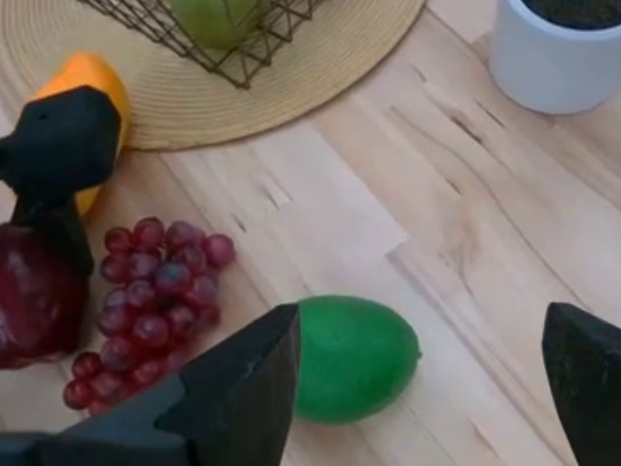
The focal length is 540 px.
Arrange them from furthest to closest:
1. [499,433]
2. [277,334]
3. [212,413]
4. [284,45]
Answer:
[284,45] > [499,433] > [277,334] > [212,413]

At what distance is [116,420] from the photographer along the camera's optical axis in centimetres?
6.5

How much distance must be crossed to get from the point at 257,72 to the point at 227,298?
175 mm

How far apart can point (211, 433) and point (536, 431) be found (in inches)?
10.62

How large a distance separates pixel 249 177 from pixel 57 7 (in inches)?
9.76

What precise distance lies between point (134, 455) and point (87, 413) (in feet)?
0.95

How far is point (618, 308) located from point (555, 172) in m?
0.10

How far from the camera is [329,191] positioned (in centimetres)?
36.4

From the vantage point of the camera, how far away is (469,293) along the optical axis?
1.047 feet

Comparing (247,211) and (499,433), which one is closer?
(499,433)

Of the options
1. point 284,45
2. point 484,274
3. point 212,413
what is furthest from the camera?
point 284,45

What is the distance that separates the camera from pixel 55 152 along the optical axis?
11.02 inches

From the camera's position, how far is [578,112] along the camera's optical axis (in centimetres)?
35.2

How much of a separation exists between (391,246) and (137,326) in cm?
15.5

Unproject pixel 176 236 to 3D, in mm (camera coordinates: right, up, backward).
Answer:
(-79, -2, -332)

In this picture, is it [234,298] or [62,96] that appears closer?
[62,96]

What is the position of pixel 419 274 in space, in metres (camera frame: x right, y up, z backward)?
(0.068, -0.026, -0.330)

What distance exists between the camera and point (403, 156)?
366 mm

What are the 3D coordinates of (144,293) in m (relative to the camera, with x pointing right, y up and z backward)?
(-0.090, -0.033, -0.307)

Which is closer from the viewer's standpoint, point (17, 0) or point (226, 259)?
point (226, 259)

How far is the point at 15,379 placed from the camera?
35.1 cm

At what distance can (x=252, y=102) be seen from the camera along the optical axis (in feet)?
1.32

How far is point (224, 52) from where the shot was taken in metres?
0.42
